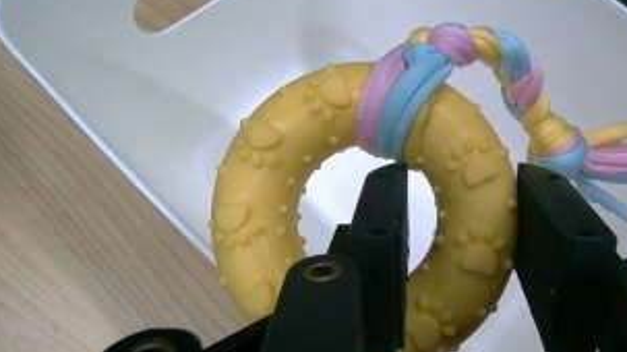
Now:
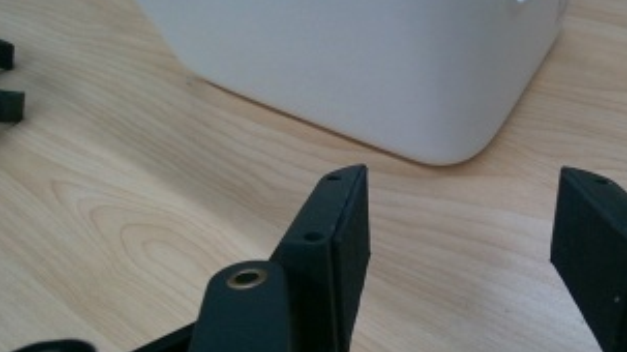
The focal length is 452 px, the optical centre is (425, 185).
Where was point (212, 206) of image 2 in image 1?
out of view
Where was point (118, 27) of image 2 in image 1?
hidden
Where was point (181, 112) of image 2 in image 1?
[152, 233]
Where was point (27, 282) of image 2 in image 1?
out of view
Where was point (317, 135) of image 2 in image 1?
hidden
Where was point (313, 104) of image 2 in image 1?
hidden
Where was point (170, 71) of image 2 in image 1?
hidden
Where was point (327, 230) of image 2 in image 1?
on the gripper
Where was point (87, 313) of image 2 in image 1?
out of view
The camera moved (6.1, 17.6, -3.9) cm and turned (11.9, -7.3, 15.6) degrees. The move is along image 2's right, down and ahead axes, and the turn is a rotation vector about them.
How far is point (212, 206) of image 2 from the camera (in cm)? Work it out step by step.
Same point in image 1: out of view, so can't triangulate
Depth: about 26.2 cm
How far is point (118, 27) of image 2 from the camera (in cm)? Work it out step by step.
Same point in image 1: hidden, so can't triangulate
Depth: about 38.9 cm
